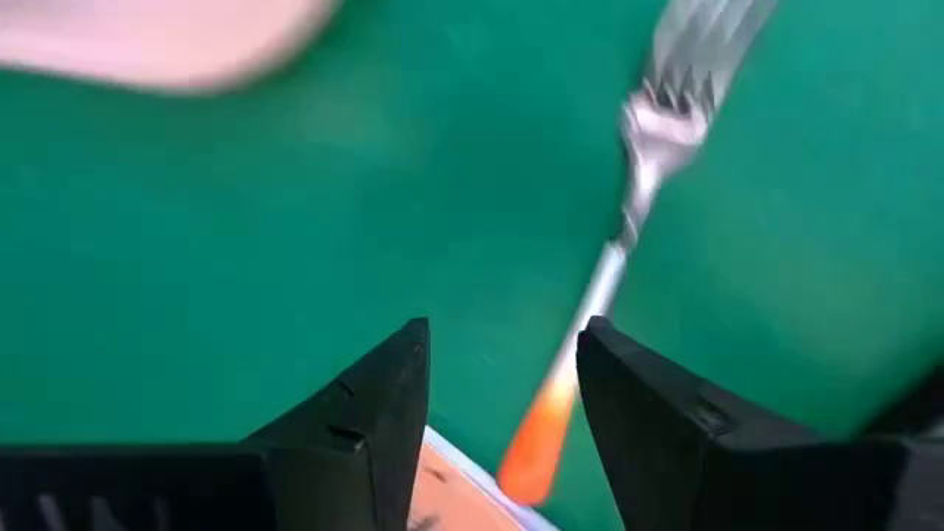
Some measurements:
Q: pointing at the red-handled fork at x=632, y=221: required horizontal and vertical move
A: 1.7 in right and 0.5 in up
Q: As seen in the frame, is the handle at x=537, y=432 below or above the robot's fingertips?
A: below
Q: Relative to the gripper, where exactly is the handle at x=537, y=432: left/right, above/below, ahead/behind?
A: 0.6 in right, 2.7 in down and 2.1 in forward
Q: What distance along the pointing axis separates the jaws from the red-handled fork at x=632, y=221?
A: 2.3 in
